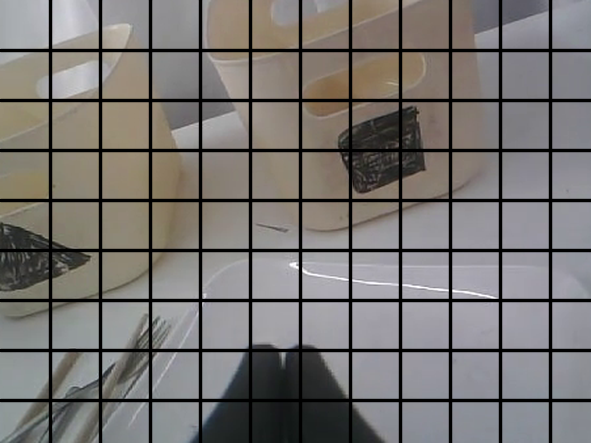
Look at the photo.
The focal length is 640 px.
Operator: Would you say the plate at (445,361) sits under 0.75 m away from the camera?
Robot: yes
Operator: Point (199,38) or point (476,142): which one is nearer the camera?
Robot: point (476,142)
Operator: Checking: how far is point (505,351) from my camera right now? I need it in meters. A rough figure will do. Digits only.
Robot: 0.33
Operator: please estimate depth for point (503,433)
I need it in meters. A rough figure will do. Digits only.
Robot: 0.29
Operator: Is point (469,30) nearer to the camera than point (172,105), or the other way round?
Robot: point (469,30)
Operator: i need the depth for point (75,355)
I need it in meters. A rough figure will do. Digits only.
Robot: 0.44
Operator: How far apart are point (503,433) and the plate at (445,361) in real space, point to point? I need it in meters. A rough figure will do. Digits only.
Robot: 0.05
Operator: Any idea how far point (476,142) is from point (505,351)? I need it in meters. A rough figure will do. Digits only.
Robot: 0.16
